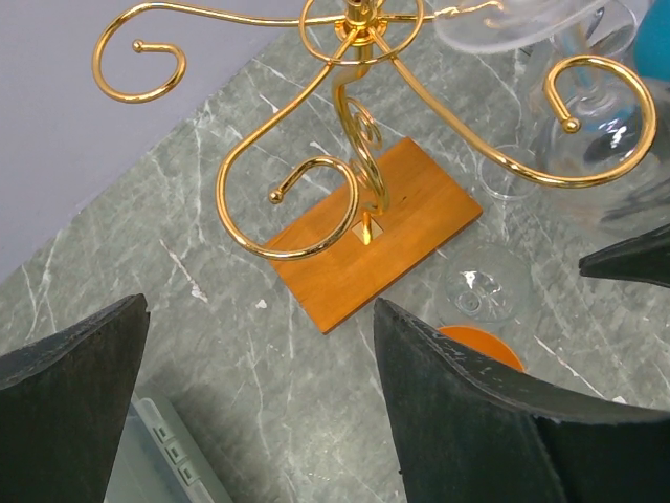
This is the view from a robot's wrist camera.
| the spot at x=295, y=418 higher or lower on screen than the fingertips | lower |
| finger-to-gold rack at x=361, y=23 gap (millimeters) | 142 |
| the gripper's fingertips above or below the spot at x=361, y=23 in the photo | below |
